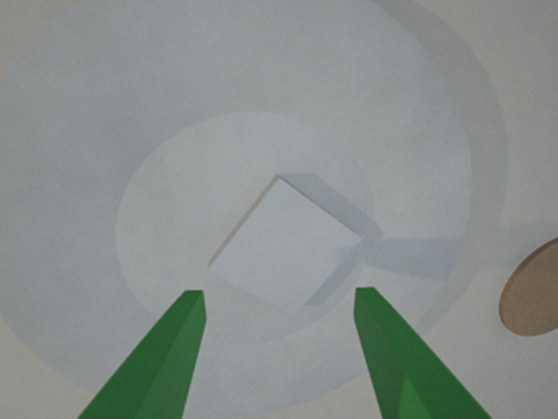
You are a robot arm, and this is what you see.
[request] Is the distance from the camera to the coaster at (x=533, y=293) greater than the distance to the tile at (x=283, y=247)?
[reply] yep
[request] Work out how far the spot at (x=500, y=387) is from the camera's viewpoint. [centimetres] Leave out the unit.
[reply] 27.9
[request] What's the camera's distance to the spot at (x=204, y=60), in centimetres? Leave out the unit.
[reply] 12.1
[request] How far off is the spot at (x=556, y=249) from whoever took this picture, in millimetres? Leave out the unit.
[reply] 216
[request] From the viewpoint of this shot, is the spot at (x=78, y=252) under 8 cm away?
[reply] nope
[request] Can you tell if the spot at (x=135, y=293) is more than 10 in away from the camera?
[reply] nope
